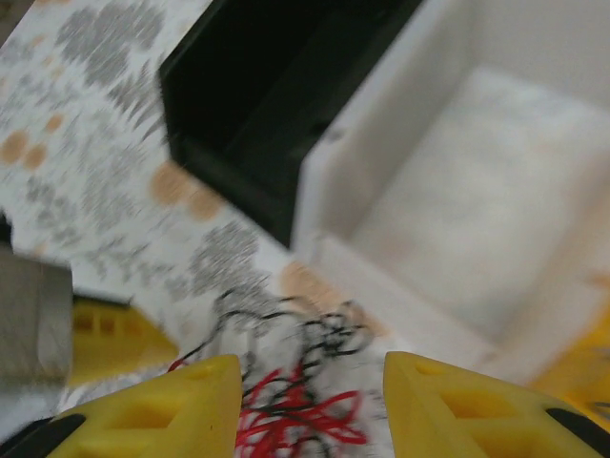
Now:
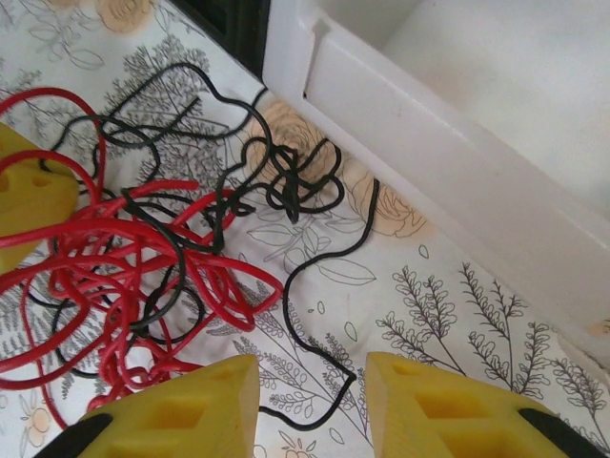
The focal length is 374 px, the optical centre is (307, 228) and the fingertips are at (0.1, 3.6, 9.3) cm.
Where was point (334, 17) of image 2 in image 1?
[327, 229]
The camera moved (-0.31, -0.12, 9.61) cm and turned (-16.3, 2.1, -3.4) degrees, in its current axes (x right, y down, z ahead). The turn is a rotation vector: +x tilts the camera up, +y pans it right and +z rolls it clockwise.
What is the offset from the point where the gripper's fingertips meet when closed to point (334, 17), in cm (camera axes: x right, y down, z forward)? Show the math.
In image 1: (327, 229)
Lens distortion: small
Corrected for the turn = (327, 229) rotated by (16.3, -2.1, 3.4) degrees = (317, 121)
Shift in y = 121 − 17 = 104 px
Pixels from centre = 121 − 228 = -107 px
Depth = (focal length × move down − pixels from centre × move ahead) / shift = (374 × (-0.12) − (-107) × 9.61) / 104 = (-44.88 − (-1028.27)) / 104 = 983.39 / 104 = 9.5 cm
Right of the camera = (x − centre x) × depth / focal length = (334 − 307) × 9.5 / 374 = 0.7 cm
Down from the camera = (y − centre y) × depth / focal length = (17 − 228) × 9.5 / 374 = -5.4 cm
Offset = (right, down, depth) − fingertips = (0.7, -5.4, 9.5) − (0.1, 3.6, 9.3) = (0.6, -9.0, 0.2) cm
Between the fingers? no
